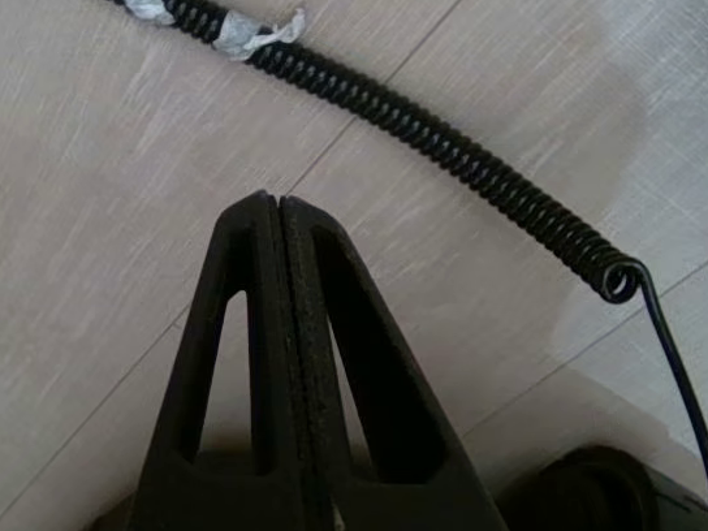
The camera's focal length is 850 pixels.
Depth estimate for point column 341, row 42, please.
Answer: Looks like 43 centimetres.
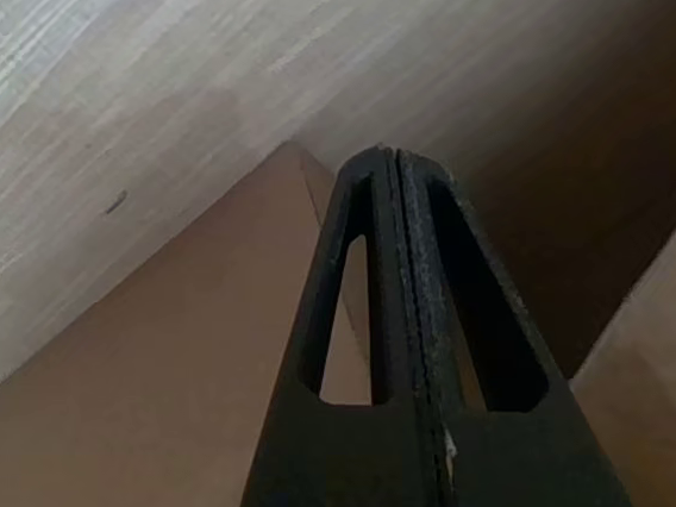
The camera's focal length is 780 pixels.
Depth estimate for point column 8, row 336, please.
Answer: Looks like 25 centimetres.
